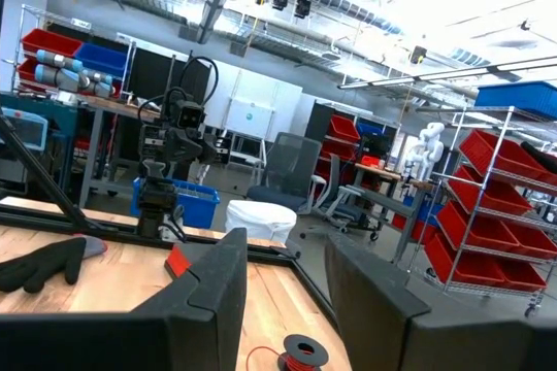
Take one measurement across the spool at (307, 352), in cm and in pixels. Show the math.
True span: about 6.2 cm
Opposite edges: (284, 352), (327, 352)
Span in the image = 327 - 284 = 43 px
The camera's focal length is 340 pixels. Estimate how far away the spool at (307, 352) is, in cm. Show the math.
Distance from the camera = focal length * true span / span in the image = 340 * 6.2 / 43 = 49.0 cm
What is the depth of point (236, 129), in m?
4.97
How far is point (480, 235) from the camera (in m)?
2.81
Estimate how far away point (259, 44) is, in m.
5.24
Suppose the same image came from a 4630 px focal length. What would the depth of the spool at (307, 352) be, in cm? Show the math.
Distance from the camera = focal length * true span / span in the image = 4630 * 6.2 / 43 = 667.6 cm
